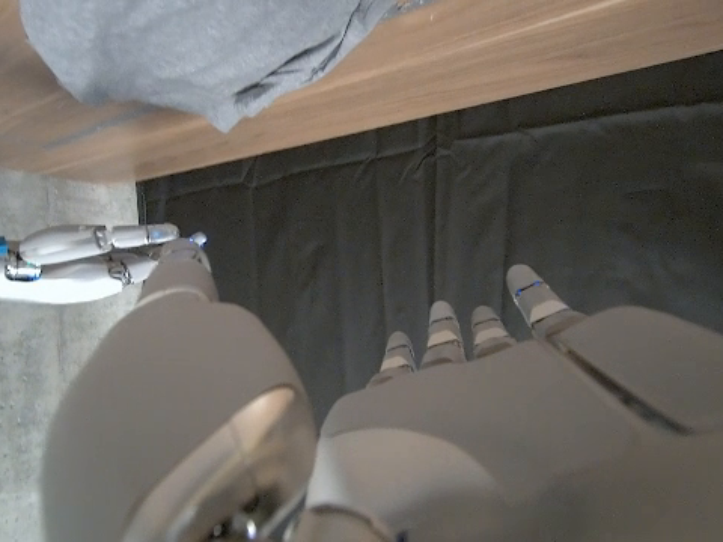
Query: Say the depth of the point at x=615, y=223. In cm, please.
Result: 47.7 cm
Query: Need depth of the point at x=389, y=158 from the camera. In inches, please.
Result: 23.3 in
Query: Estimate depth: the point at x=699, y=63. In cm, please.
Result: 45.1 cm
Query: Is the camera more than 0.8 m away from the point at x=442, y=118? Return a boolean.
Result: false
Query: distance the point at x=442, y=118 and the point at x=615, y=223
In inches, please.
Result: 11.0 in
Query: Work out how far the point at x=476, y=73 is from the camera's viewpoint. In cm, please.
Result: 45.3 cm
